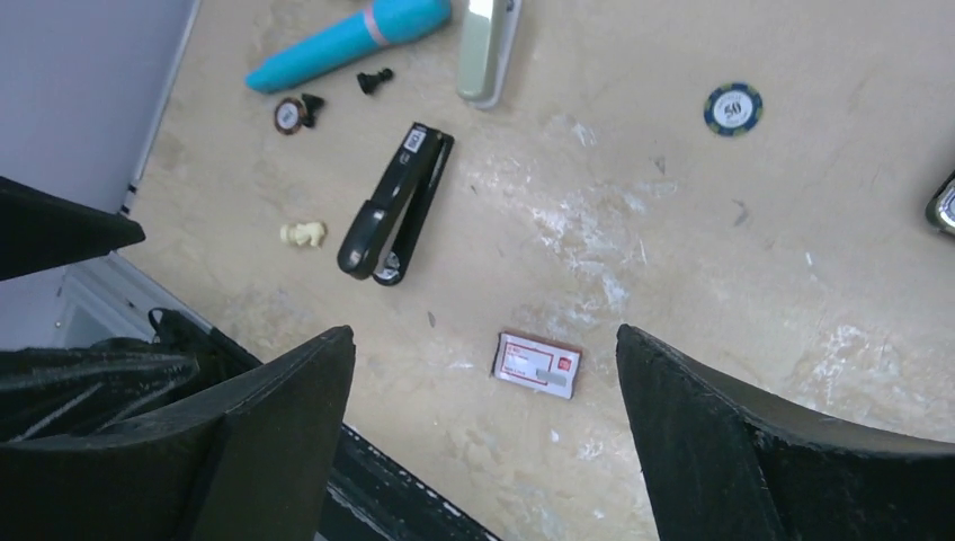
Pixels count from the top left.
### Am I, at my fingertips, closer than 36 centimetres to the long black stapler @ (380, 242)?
Yep

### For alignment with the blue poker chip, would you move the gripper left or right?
Right

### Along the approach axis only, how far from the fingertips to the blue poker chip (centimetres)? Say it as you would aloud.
Twenty-six centimetres

